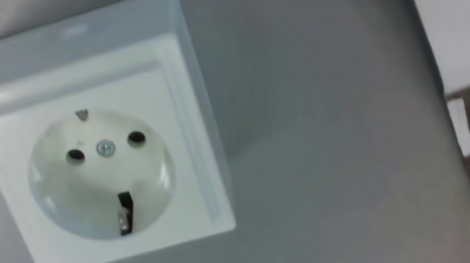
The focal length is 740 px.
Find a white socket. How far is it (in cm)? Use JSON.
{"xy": [87, 111], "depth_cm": 19.5}
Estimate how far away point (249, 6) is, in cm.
22.3
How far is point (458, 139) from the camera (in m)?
0.241
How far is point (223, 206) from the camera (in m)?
0.201
